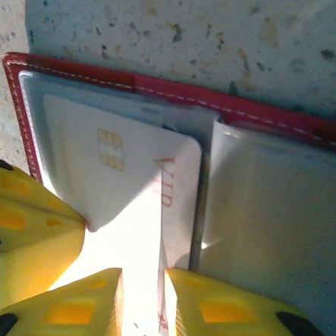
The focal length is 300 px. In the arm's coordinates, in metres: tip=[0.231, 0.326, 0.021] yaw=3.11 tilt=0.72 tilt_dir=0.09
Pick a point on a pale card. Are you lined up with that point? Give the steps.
Pale card: at (125, 178)
Spot straight below the gripper: (154, 273)
Offset right in the image ≈ -0.011 m
Offset up in the image ≈ 0.032 m
Image right, in the arm's axes = (cos(yaw), sin(yaw)) = (cos(3.11), sin(3.11)) = (-1.000, 0.032)
Image up, in the arm's axes = (-sin(yaw), cos(yaw)) = (-0.032, -1.000)
Move = offset right × image right + offset up × image up = -0.011 × (-1.000, 0.032) + 0.032 × (-0.032, -1.000) = (0.010, -0.032) m
Target = tip + move = (0.231, 0.326) + (0.010, -0.032) = (0.241, 0.294) m
Distance to move = √(0.010² + (-0.032)²) = 0.034 m
Lined up (within 0.02 m)? 0.034 ≥ 0.02, so no
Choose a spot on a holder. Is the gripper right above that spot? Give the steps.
Holder: at (261, 116)
Spot straight below the gripper: (154, 273)
Offset right in the image ≈ 0.021 m
Offset up in the image ≈ 0.057 m
Image right, in the arm's axes = (cos(yaw), sin(yaw)) = (cos(3.11), sin(3.11)) = (-1.000, 0.032)
Image up, in the arm's axes = (-sin(yaw), cos(yaw)) = (-0.032, -1.000)
Move = offset right × image right + offset up × image up = 0.021 × (-1.000, 0.032) + 0.057 × (-0.032, -1.000) = (-0.023, -0.056) m
Target = tip + move = (0.231, 0.326) + (-0.023, -0.056) = (0.208, 0.270) m
Distance to move = √((-0.023)² + (-0.056)²) = 0.061 m
Lined up (within 0.02 m)? 0.061 ≥ 0.02, so no
